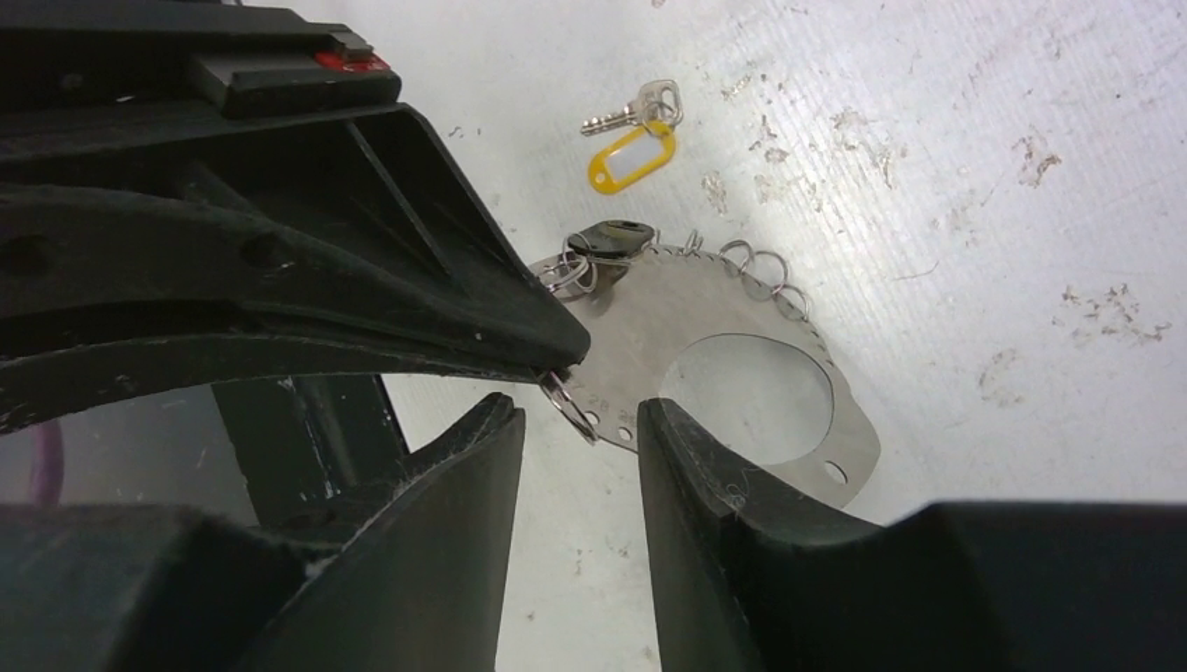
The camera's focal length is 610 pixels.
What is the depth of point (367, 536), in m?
0.062
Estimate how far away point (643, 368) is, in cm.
18.9
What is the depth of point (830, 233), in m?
0.281
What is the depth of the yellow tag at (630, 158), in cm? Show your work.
Physical span ~ 4.8 cm
Edge pixels: (591, 183), (672, 132)
Span in the image = sqrt((672 - 591)**2 + (183 - 132)**2) = 96 px
Distance = focal length * physical span / span in the image = 610 * 4.8 / 96 = 30.5 cm
